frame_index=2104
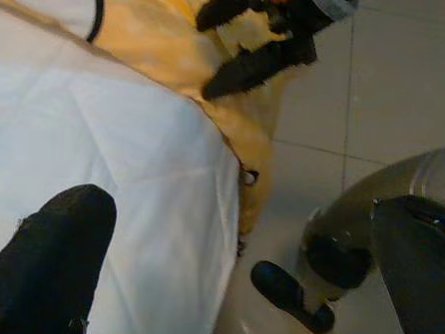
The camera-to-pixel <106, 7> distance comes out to 284 millimeters.
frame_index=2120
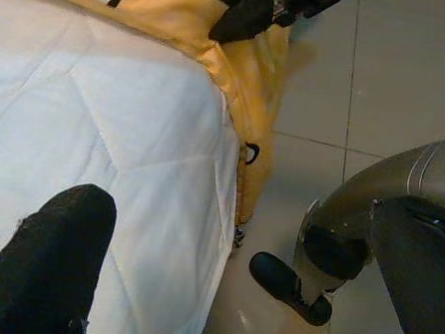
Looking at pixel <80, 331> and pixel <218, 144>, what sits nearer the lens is pixel <80, 331>.
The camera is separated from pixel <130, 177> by 277 millimeters.
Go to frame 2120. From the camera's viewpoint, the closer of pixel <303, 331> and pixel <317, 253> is pixel <317, 253>.
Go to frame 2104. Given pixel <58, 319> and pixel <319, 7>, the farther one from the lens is pixel <319, 7>.
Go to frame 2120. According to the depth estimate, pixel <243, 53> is 366 millimeters from the camera.
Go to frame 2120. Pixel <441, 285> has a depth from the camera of 74 millimeters.
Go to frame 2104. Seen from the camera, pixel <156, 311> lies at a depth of 258 millimeters.
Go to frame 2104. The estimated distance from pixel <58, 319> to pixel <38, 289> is 9 millimeters.
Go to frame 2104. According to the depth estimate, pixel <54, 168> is 264 millimeters from the camera.
